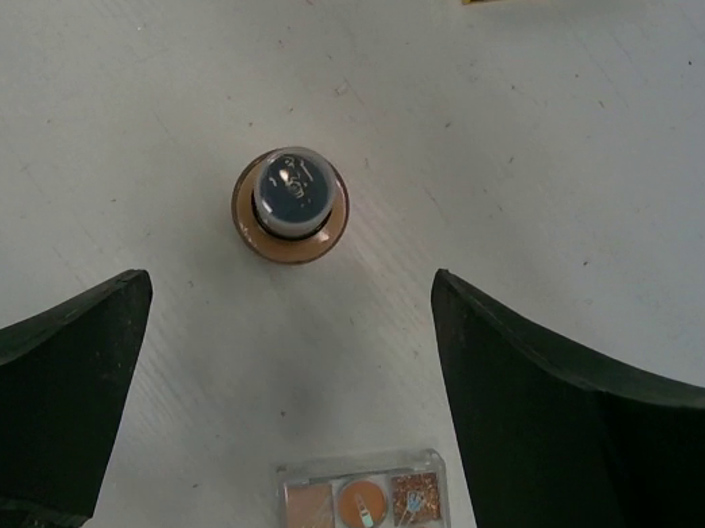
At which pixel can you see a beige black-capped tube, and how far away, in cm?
<291, 207>, 12 cm
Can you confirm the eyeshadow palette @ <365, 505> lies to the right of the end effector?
Yes
